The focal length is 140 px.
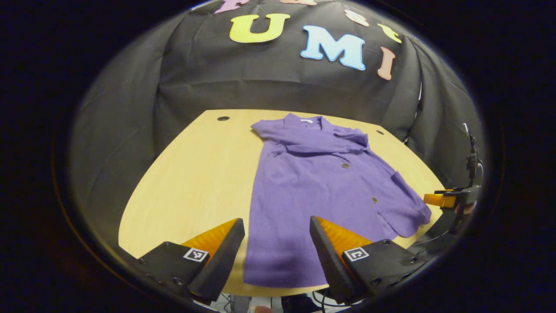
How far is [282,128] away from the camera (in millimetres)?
445

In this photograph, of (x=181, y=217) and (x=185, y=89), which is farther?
(x=185, y=89)

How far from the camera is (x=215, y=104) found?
699mm

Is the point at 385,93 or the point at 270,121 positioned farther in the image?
the point at 385,93

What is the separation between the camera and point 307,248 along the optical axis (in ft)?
0.551

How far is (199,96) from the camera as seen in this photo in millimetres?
655

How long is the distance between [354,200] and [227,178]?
10.80 inches

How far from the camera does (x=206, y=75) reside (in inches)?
22.53

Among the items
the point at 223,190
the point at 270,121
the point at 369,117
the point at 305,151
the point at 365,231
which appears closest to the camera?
the point at 365,231

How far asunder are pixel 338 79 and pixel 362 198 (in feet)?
2.347

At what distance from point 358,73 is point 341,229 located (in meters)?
0.887

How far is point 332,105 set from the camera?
0.719 metres

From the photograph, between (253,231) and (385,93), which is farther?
(385,93)

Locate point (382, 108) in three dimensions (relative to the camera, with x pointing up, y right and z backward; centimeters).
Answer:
(40.1, 71.3, -69.9)

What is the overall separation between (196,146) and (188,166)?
0.328ft

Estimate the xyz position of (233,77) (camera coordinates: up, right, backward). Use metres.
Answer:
(0.500, -0.240, -0.598)

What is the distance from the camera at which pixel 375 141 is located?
51.8 cm

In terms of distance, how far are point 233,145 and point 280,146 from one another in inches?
5.46

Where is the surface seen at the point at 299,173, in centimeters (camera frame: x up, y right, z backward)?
(-3.5, 4.6, -30.4)

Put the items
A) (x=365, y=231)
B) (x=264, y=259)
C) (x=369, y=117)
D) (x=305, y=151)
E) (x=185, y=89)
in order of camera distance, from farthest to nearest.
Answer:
(x=369, y=117), (x=185, y=89), (x=305, y=151), (x=365, y=231), (x=264, y=259)

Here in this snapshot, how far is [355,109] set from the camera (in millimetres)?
728

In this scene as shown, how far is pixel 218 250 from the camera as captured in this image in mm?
74

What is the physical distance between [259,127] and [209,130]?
0.645 ft
